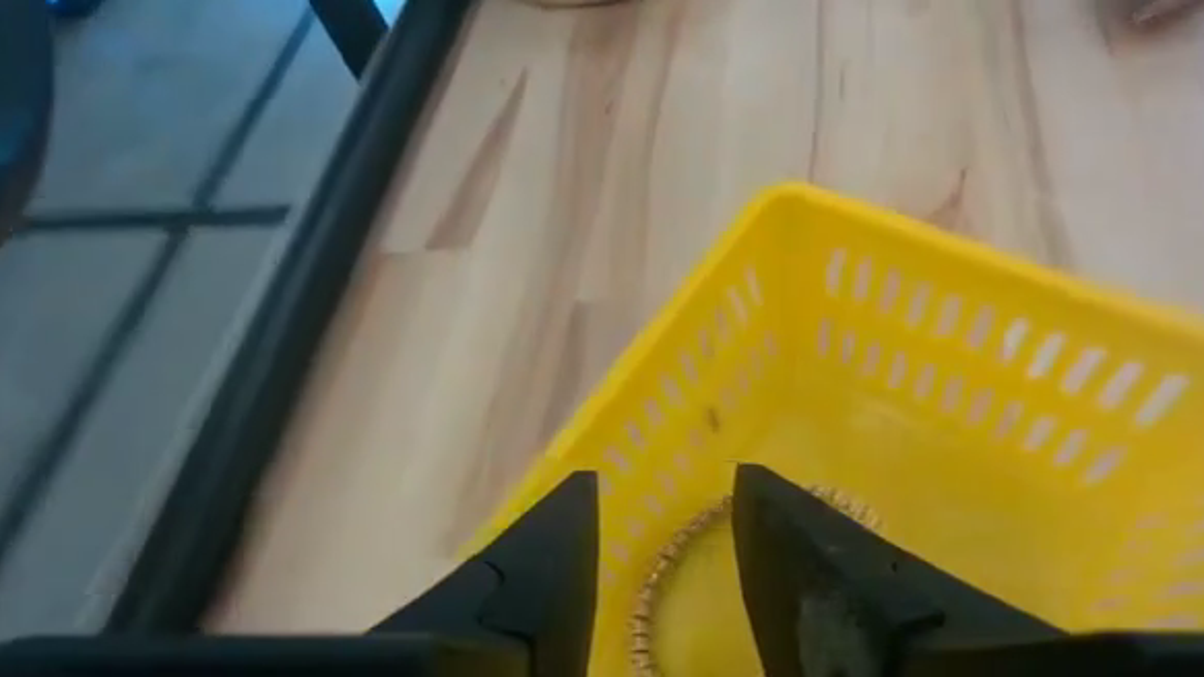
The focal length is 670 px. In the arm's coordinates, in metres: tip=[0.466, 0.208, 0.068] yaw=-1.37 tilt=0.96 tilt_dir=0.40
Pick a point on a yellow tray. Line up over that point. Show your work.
Yellow tray: pixel (1021, 393)
Where the gripper would land: (729, 604)
Error right in the image ~ 0.073 m
Error up in the image ~ 0.037 m
Image right, in the arm's axes = (cos(yaw), sin(yaw)) = (cos(-1.37), sin(-1.37)) = (0.199, -0.980)
Image up, in the arm's axes = (-sin(yaw), cos(yaw)) = (0.980, 0.199)
Move = error right * image right + error up * image up = 0.073 * (0.199, -0.980) + 0.037 * (0.980, 0.199) = (0.051, -0.064) m
Goal = tip + move = (0.466, 0.208) + (0.051, -0.064) = (0.517, 0.144) m
Length of the move = sqrt(0.051**2 + (-0.064)**2) = 0.082 m
Lined up already (within 0.02 m)? 0.082 >= 0.02, so no
